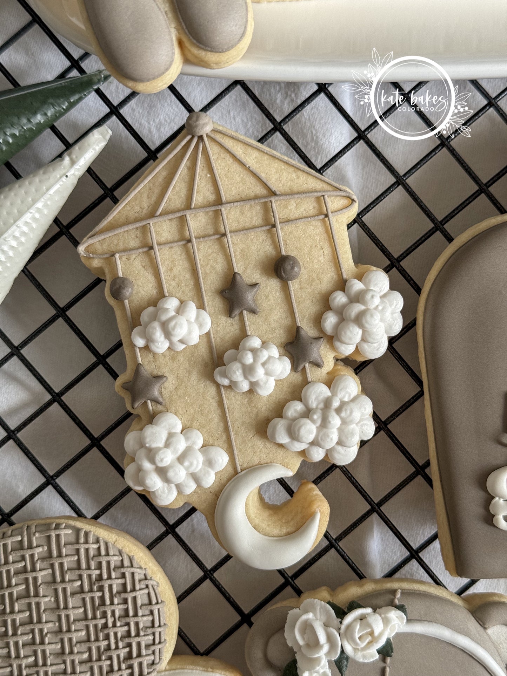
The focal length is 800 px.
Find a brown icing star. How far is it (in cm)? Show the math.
Location: (305, 349)
Opposite edges: (296, 327), (319, 368)
Apparent size = sqrt((319 - 296)^2 + (368 - 327)^2) = 47 px
Physical size: about 1.1 cm
Depth = focal length * physical size / apparent size = 800 * 1.1 / 47 = 18.7 cm
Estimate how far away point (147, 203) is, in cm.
18.9
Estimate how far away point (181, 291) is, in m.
0.190
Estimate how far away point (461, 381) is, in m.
0.191
